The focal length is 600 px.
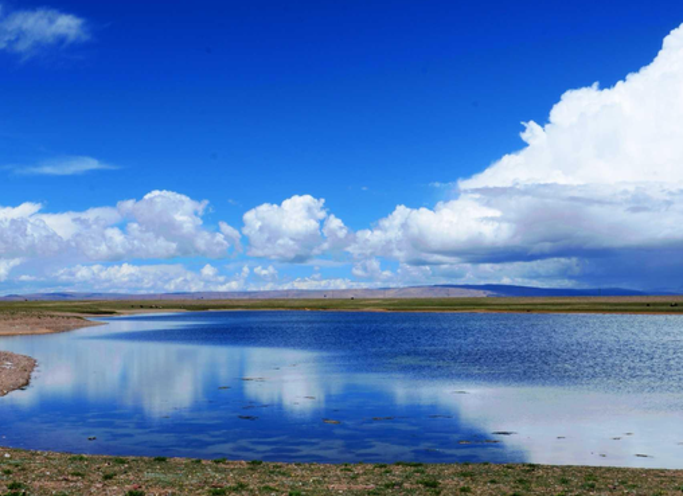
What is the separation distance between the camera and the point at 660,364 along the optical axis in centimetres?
7531

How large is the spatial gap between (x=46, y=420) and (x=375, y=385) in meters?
30.1

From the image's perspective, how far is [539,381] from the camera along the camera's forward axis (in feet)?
202

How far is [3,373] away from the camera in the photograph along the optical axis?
61581 millimetres

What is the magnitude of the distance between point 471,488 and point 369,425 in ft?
59.6

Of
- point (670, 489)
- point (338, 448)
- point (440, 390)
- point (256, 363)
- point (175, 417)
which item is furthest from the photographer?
point (256, 363)

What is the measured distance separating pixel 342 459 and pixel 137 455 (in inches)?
444

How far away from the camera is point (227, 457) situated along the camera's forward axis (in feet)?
105

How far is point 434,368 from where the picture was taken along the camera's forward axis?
2814 inches

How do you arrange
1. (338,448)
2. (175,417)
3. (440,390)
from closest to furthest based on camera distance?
(338,448) < (175,417) < (440,390)

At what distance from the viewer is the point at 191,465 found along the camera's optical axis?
27.1 meters

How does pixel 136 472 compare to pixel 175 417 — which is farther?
pixel 175 417

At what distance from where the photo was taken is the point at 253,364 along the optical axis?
77138mm

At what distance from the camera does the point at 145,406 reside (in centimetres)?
4796

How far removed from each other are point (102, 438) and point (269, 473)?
1595 cm

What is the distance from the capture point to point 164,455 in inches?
1281

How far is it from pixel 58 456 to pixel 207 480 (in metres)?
9.90

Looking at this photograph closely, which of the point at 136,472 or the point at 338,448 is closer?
the point at 136,472

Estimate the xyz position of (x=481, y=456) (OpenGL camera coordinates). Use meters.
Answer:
(7.60, -11.35, -32.91)

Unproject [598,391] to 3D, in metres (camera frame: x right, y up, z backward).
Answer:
(22.92, -12.90, -54.78)

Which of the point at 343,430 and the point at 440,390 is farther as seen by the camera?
the point at 440,390

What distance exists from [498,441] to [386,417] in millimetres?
9560

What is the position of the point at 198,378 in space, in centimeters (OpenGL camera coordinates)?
(-1560, -1424, -6413)
